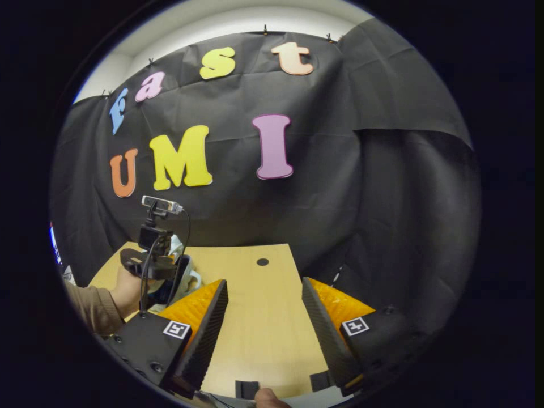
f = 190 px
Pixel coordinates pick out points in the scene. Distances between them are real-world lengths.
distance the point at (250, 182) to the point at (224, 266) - 18.7in
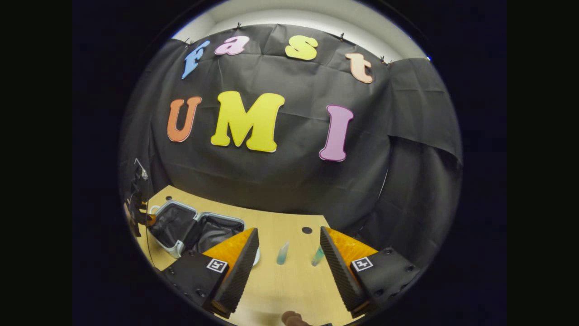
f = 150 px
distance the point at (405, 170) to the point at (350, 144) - 17.6in
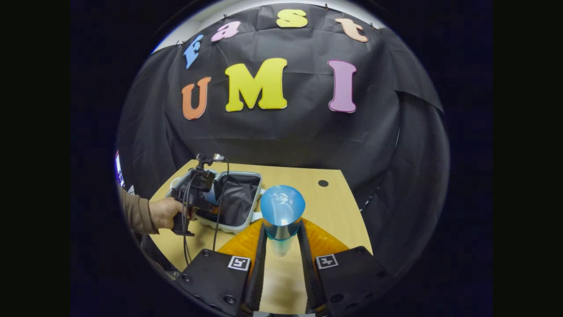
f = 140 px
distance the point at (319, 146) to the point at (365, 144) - 12.2in
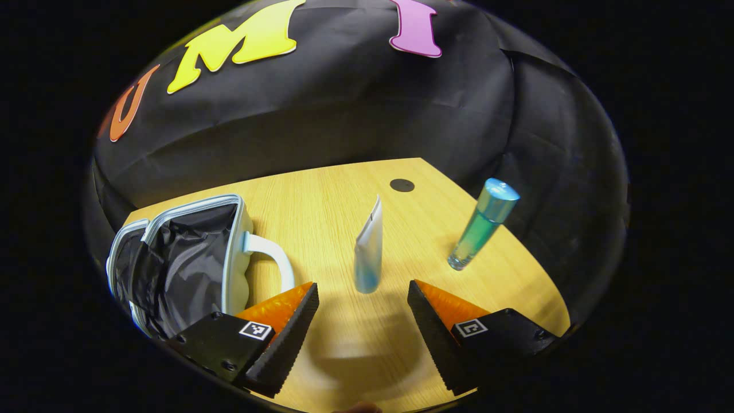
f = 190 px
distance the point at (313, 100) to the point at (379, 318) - 17.3in
